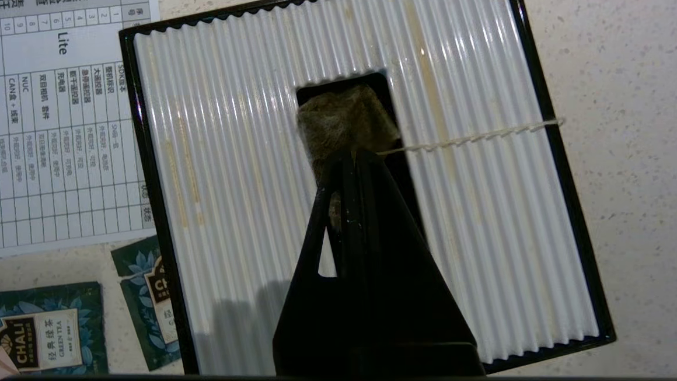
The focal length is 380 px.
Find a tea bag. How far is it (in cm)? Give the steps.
Position in the image: (345, 122)
Endpoints: (304, 144), (383, 108)
Size in the image = sqrt((383 - 304)^2 + (144 - 108)^2) = 87 px
Physical size: about 2.8 cm
Depth = focal length * physical size / size in the image = 380 * 2.8 / 87 = 12.2 cm
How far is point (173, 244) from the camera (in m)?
0.12
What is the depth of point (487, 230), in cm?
12.3
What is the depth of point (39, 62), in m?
0.28
